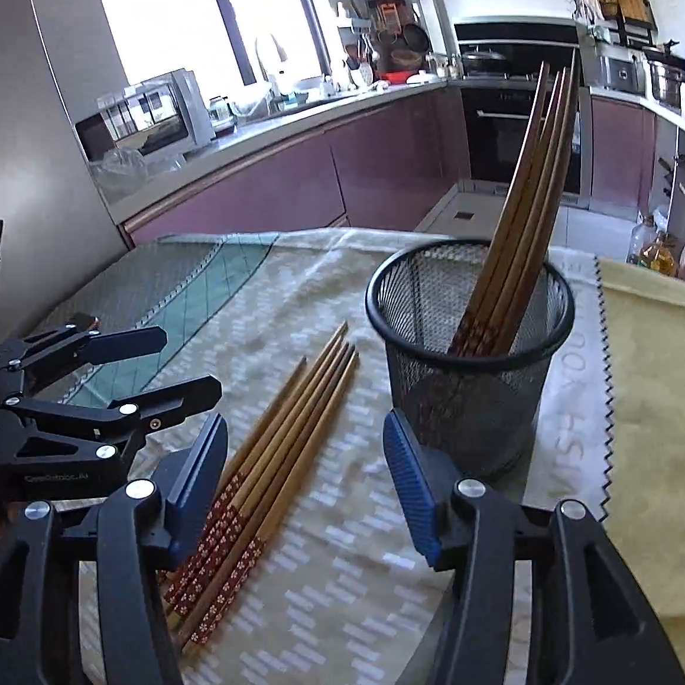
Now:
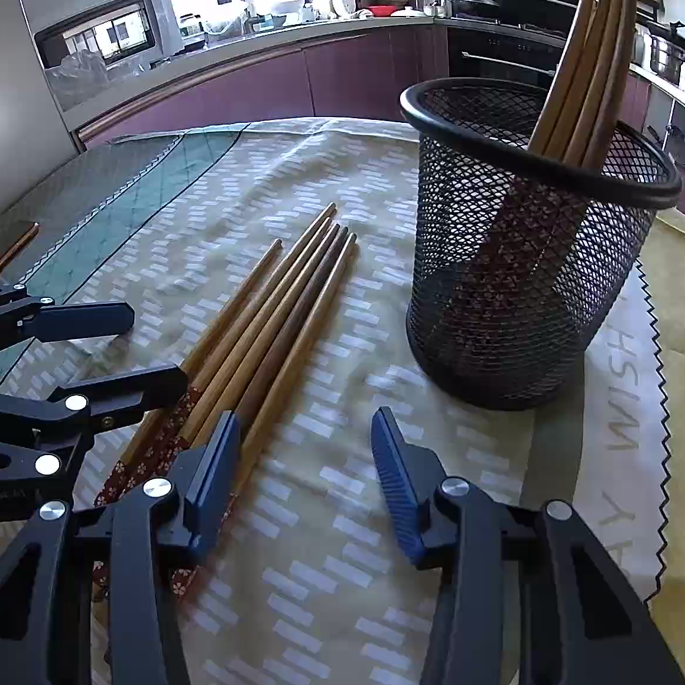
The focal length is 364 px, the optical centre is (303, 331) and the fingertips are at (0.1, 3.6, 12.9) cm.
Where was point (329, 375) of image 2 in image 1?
[335, 464]
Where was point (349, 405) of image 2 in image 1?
[348, 484]
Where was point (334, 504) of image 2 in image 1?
[333, 550]
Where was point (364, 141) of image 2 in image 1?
[373, 256]
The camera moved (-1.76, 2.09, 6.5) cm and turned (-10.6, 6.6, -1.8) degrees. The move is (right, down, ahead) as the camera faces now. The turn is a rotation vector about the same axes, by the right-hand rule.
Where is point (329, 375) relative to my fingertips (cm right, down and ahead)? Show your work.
Match in image 1: (335, 464)
Lens distortion: small
With the camera's turn undone = (335, 464) rotated by (10.6, -6.6, 1.8) degrees = (289, 392)
Parallax in x = 289 - 329 = -40 px
Pixels from centre = 289 - 303 = -14 px
Depth = (focal length * move right - pixels from centre * move ahead) / parallax = (364 * (-1.76) - (-14) * 6.5) / (-40) = (-640.64 - (-91)) / (-40) = -549.64 / (-40) = 13.7 cm
Right of the camera = (x - centre x) * depth / focal length = (329 - 303) * 13.7 / 364 = 1.0 cm
Down from the camera = (y - centre y) * depth / focal length = (375 - 331) * 13.7 / 364 = 1.7 cm
From the fingertips = (right, down, depth) - fingertips = (1.0, 1.7, 13.7) - (0.1, 3.6, 12.9) = (0.9, -1.9, 0.8) cm
Is that point where the fingertips would close? maybe
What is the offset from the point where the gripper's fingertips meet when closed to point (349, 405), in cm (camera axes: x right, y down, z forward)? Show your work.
Match in image 1: (348, 484)
Lens distortion: small
With the camera's turn undone = (348, 484) rotated by (10.6, -6.6, 1.8) degrees = (301, 410)
Parallax in x = 301 - 349 = -48 px
Pixels from centre = 301 - 303 = -2 px
Depth = (focal length * move right - pixels from centre * move ahead) / parallax = (364 * (-1.76) - (-2) * 6.5) / (-48) = (-640.64 - (-13)) / (-48) = -627.64 / (-48) = 13.1 cm
Right of the camera = (x - centre x) * depth / focal length = (349 - 303) * 13.1 / 364 = 1.7 cm
Down from the camera = (y - centre y) * depth / focal length = (405 - 331) * 13.1 / 364 = 2.7 cm
From the fingertips = (right, down, depth) - fingertips = (1.7, 2.7, 13.1) - (0.1, 3.6, 12.9) = (1.6, -0.9, 0.2) cm
Is that point where the fingertips would close? yes
